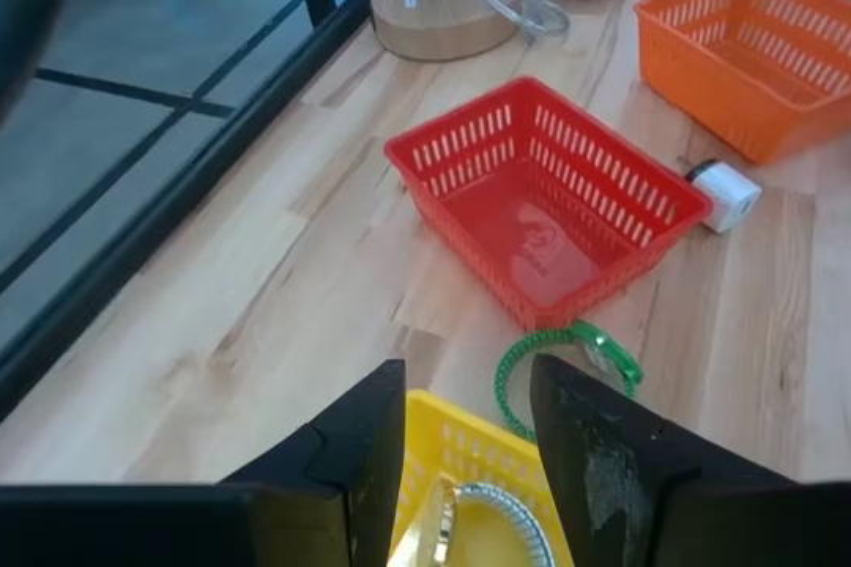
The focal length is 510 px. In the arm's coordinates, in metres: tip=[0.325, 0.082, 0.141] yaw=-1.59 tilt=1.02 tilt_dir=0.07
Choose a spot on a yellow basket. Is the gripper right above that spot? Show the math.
Yellow basket: at (460, 449)
Going straight down, the gripper lands at: (498, 536)
Offset right in the image ≈ -0.013 m
Offset up in the image ≈ 0.027 m
Image right, in the arm's axes = (cos(yaw), sin(yaw)) = (cos(-1.59), sin(-1.59)) = (-0.019, -1.000)
Image up, in the arm's axes = (-sin(yaw), cos(yaw)) = (1.000, -0.019)
Move = offset right · image right + offset up · image up = -0.013 · (-0.019, -1.000) + 0.027 · (1.000, -0.019) = (0.027, 0.012) m
Goal = tip + move = (0.325, 0.082) + (0.027, 0.012) = (0.352, 0.094) m
Length of the move = √(0.027² + 0.012²) = 0.030 m
Lined up (within 0.02 m)? 0.030 ≥ 0.02, so no
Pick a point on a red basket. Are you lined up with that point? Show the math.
Red basket: at (558, 210)
Going straight down, the gripper lands at: (498, 536)
Offset right in the image ≈ 0.054 m
Offset up in the image ≈ 0.193 m
Image right, in the arm's axes = (cos(yaw), sin(yaw)) = (cos(-1.59), sin(-1.59)) = (-0.019, -1.000)
Image up, in the arm's axes = (-sin(yaw), cos(yaw)) = (1.000, -0.019)
Move = offset right · image right + offset up · image up = 0.054 · (-0.019, -1.000) + 0.193 · (1.000, -0.019) = (0.192, -0.058) m
Goal = tip + move = (0.325, 0.082) + (0.192, -0.058) = (0.517, 0.024) m
Length of the move = √(0.192² + (-0.058)²) = 0.201 m
Lined up (within 0.02 m)? 0.201 ≥ 0.02, so no
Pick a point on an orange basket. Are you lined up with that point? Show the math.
Orange basket: at (779, 70)
Going straight down, the gripper lands at: (498, 536)
Offset right in the image ≈ 0.237 m
Offset up in the image ≈ 0.314 m
Image right, in the arm's axes = (cos(yaw), sin(yaw)) = (cos(-1.59), sin(-1.59)) = (-0.019, -1.000)
Image up, in the arm's axes = (-sin(yaw), cos(yaw)) = (1.000, -0.019)
Move = offset right · image right + offset up · image up = 0.237 · (-0.019, -1.000) + 0.314 · (1.000, -0.019) = (0.309, -0.243) m
Goal = tip + move = (0.325, 0.082) + (0.309, -0.243) = (0.634, -0.161) m
Length of the move = √(0.309² + (-0.243)²) = 0.393 m
Lined up (within 0.02 m)? 0.393 ≥ 0.02, so no
